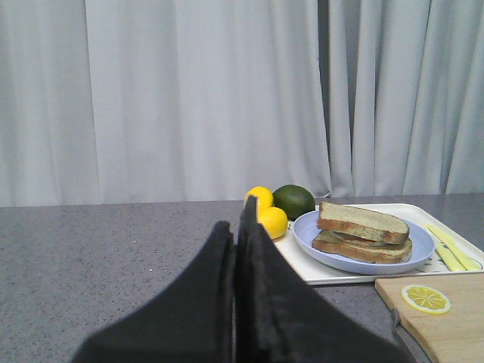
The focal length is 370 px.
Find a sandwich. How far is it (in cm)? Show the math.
Location: (361, 234)
Edges: (317, 225), (412, 245)
Span in pixels = sqrt((412 - 317)^2 + (245 - 225)^2) = 97 px
Actual span ≈ 16.0 cm
Distance from the camera = focal length * actual span / span in pixels = 370 * 16.0 / 97 = 61.0 cm
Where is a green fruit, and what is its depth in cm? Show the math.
Location: (293, 200)
Edges: (286, 185), (300, 215)
Span in pixels = sqrt((300 - 286)^2 + (215 - 185)^2) = 33 px
Actual span ≈ 6.8 cm
Distance from the camera = focal length * actual span / span in pixels = 370 * 6.8 / 33 = 76.2 cm
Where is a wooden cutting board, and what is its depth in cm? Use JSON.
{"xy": [451, 336], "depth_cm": 42.8}
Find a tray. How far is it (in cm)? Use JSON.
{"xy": [314, 272], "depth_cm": 57.9}
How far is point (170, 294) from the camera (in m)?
0.076
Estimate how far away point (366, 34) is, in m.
0.790
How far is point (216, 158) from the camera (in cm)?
83.3
